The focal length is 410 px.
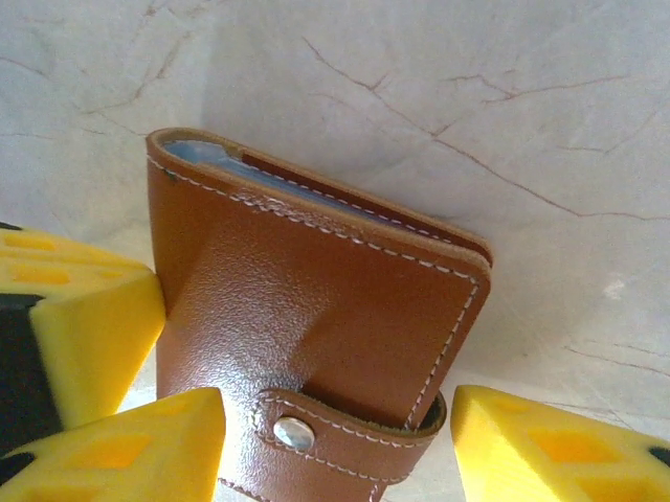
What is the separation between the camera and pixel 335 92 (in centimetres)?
8.0

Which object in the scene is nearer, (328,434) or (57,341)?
(57,341)

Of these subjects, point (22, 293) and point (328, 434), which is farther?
point (328, 434)

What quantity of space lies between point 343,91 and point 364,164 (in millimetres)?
15

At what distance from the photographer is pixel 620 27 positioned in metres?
0.06

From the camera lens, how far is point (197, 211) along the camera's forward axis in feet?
0.26

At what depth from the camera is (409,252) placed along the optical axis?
0.07 m

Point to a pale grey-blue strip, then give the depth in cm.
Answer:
(220, 157), 8.7 cm

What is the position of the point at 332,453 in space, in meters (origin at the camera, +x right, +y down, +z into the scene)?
(0.001, 0.046, 0.094)

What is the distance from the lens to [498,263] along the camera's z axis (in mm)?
85

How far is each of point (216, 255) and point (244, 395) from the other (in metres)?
0.04

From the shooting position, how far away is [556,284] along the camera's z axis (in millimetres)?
83

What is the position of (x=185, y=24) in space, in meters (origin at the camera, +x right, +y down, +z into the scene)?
(-0.030, -0.047, 0.083)

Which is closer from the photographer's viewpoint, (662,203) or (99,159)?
(662,203)

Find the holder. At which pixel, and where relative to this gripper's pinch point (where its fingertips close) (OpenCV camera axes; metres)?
(314, 303), offset (-0.004, -0.025, -0.013)

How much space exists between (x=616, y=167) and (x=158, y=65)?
93mm

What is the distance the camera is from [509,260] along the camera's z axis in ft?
0.28

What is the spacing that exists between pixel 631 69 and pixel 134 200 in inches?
4.42

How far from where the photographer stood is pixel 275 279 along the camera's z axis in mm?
81
